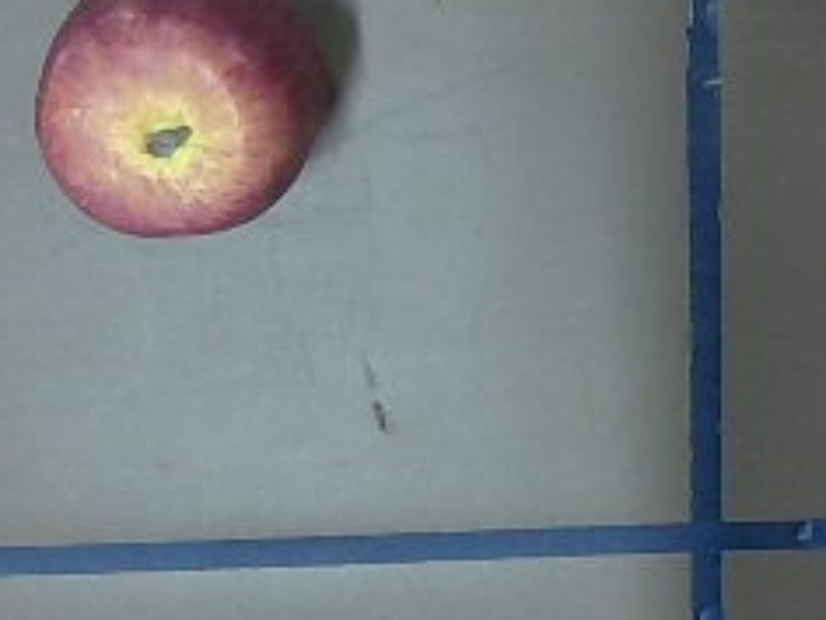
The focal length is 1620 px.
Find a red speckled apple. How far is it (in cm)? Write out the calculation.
Position in the image: (187, 92)
Edge pixels: (53, 40), (304, 166)
Apparent size = √((304 - 53)² + (166 - 40)²) = 281 px
Actual size ≈ 7.2 cm
Distance = focal length × actual size / apparent size = 1620 × 7.2 / 281 = 41.5 cm
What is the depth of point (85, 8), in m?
0.427
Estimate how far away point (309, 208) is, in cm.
49.3
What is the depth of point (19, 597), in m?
0.517
